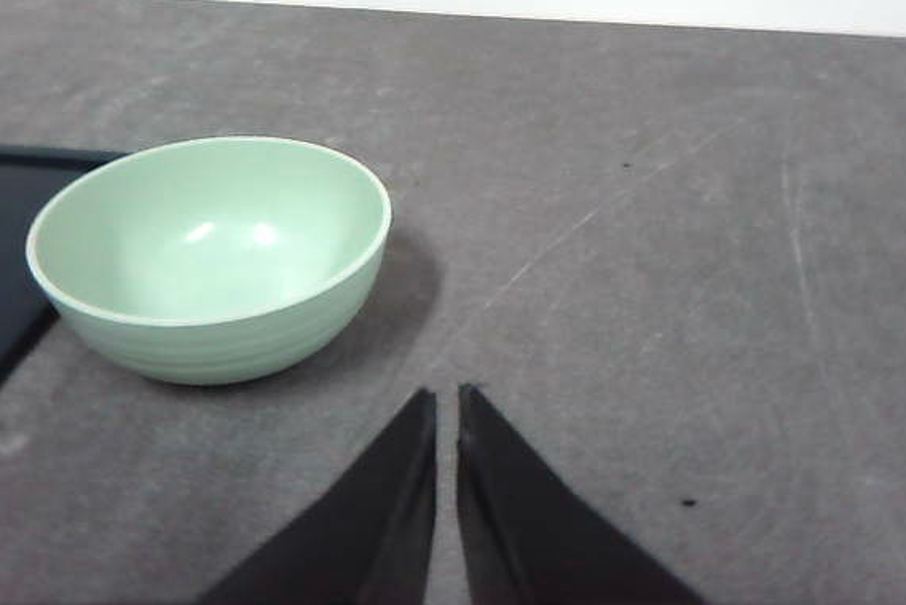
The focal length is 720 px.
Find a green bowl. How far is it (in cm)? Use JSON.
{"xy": [206, 259], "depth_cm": 35.0}
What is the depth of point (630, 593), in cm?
6.8
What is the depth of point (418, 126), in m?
0.49
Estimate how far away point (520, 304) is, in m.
0.34
